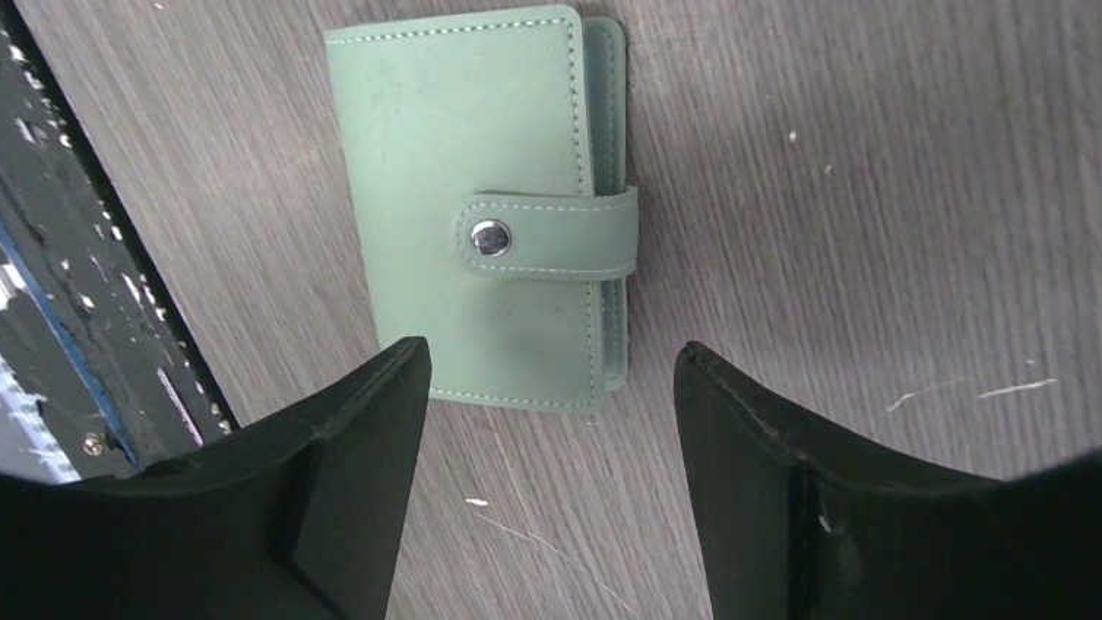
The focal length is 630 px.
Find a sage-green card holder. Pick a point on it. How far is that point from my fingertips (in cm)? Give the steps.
Where the fingertips would meet: at (546, 353), depth ≈ 14.9 cm
Sage-green card holder: at (478, 94), depth ≈ 15.0 cm
Forward = object depth - fingertip depth = 15.0 - 14.9 = 0.1 cm
Right of the fingertips ≈ -1.6 cm
Down from the fingertips ≈ -6.1 cm
Straight-line distance = √(forward² + right² + down²) = √(0.1² + (-1.6)² + (-6.1)²) = 6.3 cm
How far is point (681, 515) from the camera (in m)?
0.204
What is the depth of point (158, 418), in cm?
26.9
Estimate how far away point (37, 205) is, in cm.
24.2
